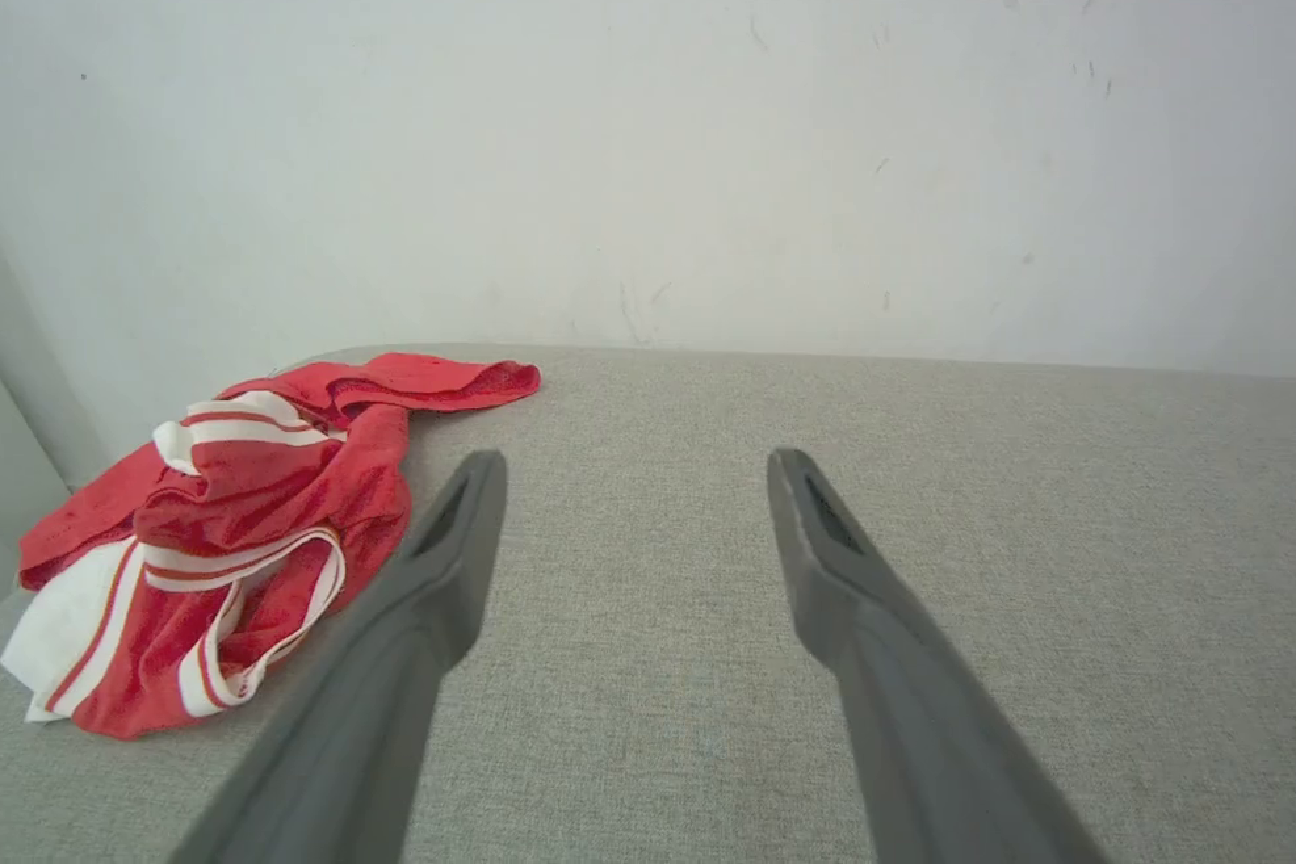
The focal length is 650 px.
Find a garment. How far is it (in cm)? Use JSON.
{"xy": [229, 533], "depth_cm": 26.2}
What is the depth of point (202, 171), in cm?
65.2
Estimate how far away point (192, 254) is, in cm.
70.4
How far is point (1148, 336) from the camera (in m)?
0.641
